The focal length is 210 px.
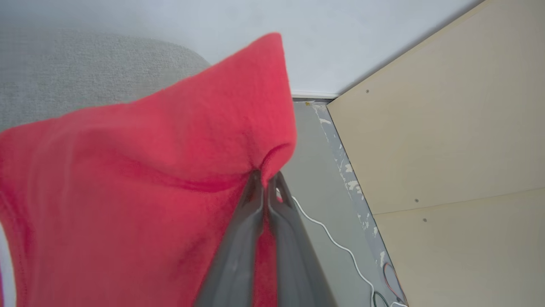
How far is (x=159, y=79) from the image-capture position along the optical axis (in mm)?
257

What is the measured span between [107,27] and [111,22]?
1.3 cm

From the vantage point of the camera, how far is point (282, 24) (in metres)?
0.474

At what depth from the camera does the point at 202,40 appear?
436 millimetres

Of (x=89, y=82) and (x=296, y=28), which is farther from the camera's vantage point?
(x=296, y=28)

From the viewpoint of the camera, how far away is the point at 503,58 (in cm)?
46.2

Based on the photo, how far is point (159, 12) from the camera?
1.150 ft

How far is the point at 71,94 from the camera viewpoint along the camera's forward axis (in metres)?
0.191

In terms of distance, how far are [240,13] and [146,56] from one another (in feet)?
0.808

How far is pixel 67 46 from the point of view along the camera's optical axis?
20.5 cm

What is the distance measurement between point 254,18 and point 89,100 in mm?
369

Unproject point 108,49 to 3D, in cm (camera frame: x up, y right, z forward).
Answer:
(13.7, -18.9, 23.2)

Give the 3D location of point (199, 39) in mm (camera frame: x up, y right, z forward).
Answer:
(268, -153, 430)

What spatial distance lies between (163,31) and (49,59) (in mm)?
247

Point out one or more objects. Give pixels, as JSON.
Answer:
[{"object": "beige panel", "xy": [447, 149]}, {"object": "red garment", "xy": [149, 170]}, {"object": "thin white cable", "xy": [337, 244]}]

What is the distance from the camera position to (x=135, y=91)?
0.759 ft
